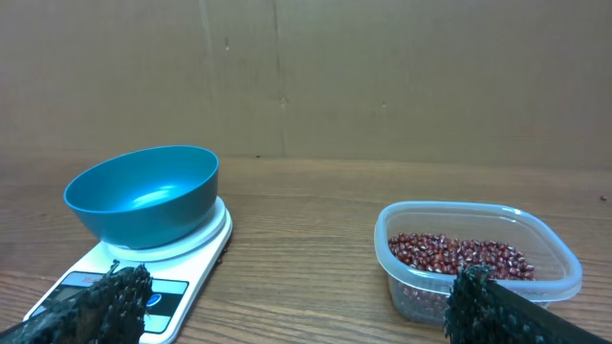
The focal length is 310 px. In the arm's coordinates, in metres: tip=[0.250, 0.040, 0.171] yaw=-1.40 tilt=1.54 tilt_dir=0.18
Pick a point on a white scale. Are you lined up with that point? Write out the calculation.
White scale: pixel (182, 262)
Spot straight below the gripper: below the image
Gap right in the image ≈ -0.144 m
Gap up in the image ≈ 0.190 m
Image right, in the arm's axes = (cos(yaw), sin(yaw)) = (cos(-1.40), sin(-1.40)) = (0.170, -0.985)
Image up, in the arm's axes = (-sin(yaw), cos(yaw)) = (0.985, 0.170)
Move = gap right * image right + gap up * image up = -0.144 * (0.170, -0.985) + 0.190 * (0.985, 0.170) = (0.163, 0.174) m
Goal = tip + move = (0.250, 0.040) + (0.163, 0.174) = (0.413, 0.214) m
Length of the move = sqrt(0.163^2 + 0.174^2) = 0.238 m
Lined up (within 0.02 m)? 0.238 >= 0.02, so no
